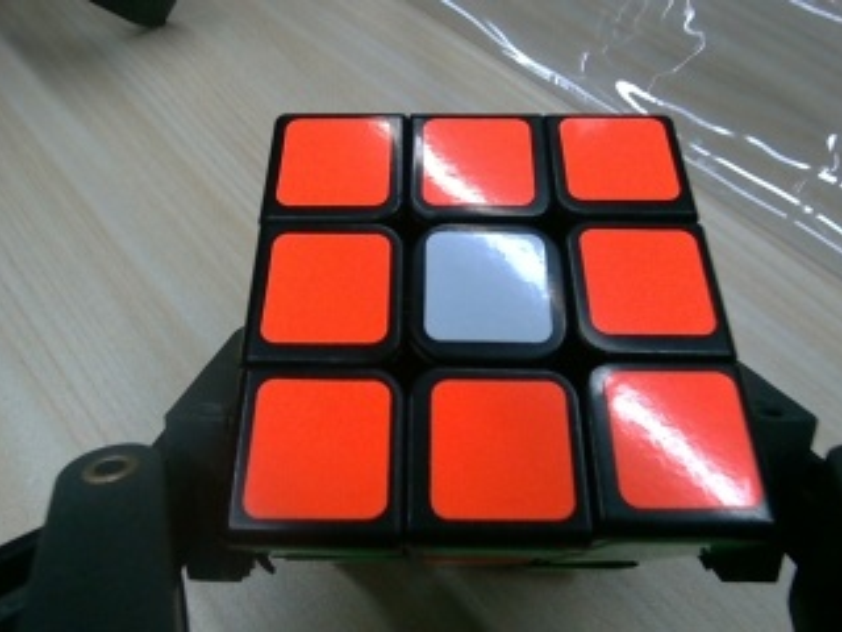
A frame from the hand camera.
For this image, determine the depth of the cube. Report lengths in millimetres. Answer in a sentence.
The range from the camera to the cube is 68 millimetres.
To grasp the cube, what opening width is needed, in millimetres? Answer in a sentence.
Side to side, the width of the cube is about 17 millimetres.
